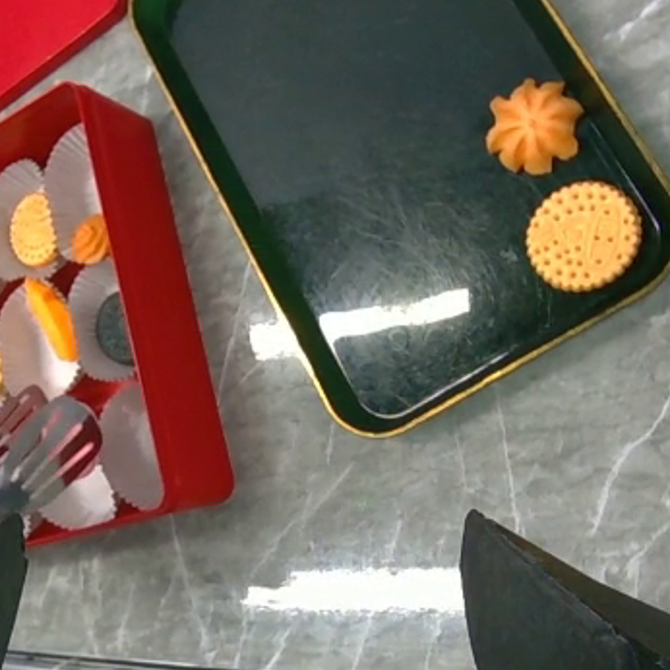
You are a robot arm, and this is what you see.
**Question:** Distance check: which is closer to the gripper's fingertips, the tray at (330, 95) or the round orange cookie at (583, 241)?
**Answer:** The round orange cookie.

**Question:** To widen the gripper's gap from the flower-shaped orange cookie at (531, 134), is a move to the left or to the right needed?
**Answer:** Left.

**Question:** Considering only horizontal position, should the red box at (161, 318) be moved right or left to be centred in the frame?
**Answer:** Right.

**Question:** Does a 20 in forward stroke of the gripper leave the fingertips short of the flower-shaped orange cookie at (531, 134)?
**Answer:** No.

